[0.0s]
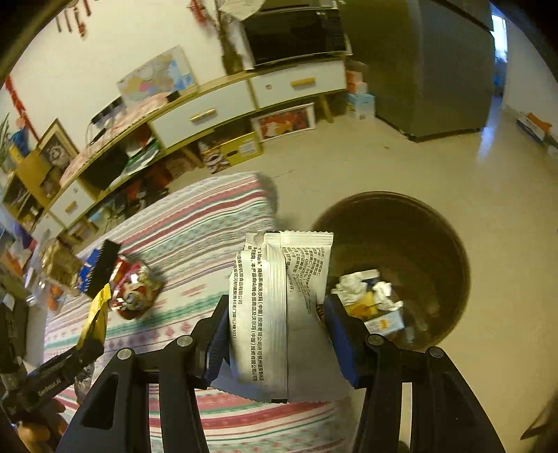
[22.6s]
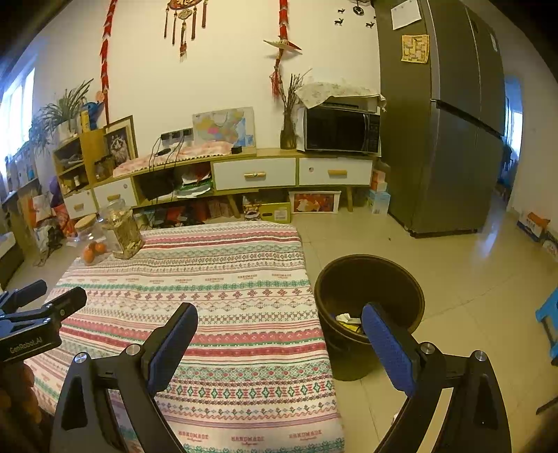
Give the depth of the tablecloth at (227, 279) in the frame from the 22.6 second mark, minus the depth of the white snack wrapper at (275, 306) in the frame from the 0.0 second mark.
0.323 m.
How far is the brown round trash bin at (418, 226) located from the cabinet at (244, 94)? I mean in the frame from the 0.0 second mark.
0.877 m.
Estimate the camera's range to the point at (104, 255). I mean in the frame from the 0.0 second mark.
0.255 m.
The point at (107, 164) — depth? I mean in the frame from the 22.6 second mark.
1.073 m.
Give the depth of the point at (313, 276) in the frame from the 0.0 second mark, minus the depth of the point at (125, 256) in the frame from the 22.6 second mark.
-0.355 m.
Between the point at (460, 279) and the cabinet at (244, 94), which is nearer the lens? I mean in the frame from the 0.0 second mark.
The point at (460, 279).
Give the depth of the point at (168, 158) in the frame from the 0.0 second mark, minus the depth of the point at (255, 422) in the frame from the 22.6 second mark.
0.768 m.
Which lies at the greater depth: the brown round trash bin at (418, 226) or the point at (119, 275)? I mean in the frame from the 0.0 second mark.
The brown round trash bin at (418, 226).
